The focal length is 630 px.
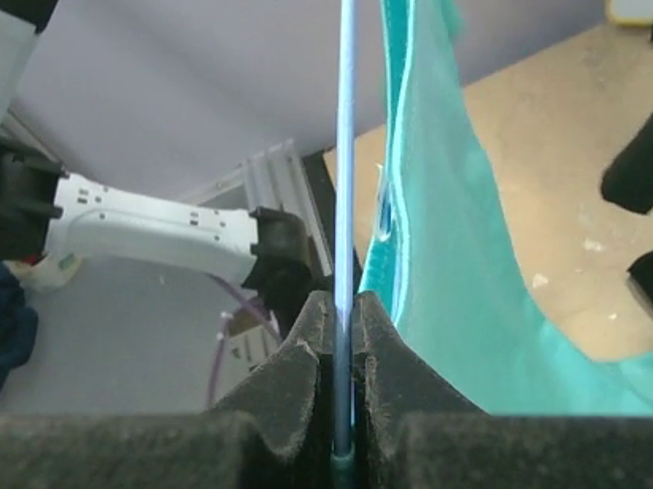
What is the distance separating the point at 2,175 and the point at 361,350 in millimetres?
519

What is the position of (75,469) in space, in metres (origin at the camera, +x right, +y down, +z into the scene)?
(-0.013, 0.012, 0.033)

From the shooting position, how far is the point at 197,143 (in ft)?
2.99

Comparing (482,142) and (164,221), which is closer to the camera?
(164,221)

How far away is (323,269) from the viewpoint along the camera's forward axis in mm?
796

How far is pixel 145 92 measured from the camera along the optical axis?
0.83 metres

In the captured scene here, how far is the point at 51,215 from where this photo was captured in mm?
550

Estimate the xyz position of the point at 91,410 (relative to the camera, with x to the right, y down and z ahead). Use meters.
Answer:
(-0.299, 0.211, 0.805)

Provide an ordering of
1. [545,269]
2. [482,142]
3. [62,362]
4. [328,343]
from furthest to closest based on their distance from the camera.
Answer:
[62,362]
[482,142]
[545,269]
[328,343]

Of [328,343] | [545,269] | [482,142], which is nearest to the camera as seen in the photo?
[328,343]

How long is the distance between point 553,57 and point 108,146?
0.63m

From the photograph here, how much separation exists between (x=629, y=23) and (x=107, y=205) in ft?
2.27

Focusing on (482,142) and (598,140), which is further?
(482,142)

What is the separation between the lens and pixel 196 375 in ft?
2.52

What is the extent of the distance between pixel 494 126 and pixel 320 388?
0.79 m

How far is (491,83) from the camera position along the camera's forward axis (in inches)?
34.12

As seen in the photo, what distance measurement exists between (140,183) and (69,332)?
9.37 inches

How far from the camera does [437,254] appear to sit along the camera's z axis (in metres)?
0.22

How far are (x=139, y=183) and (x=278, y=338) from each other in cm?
35.7

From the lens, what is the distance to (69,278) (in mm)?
963

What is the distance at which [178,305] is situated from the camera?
846mm

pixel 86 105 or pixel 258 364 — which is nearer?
pixel 258 364

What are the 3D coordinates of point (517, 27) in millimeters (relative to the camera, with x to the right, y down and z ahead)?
(272, -309, 871)
